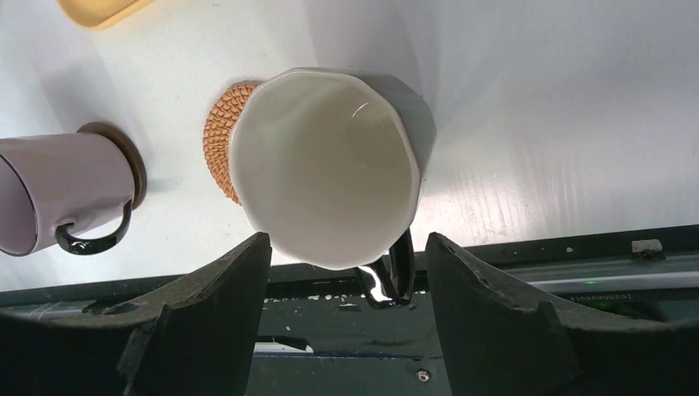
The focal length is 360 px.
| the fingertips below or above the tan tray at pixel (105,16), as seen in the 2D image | Below. |
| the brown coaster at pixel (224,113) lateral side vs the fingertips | Left. |
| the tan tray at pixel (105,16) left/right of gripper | Left. |
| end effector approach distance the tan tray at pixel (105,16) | 21 cm. |
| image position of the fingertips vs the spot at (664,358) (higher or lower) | Higher. |
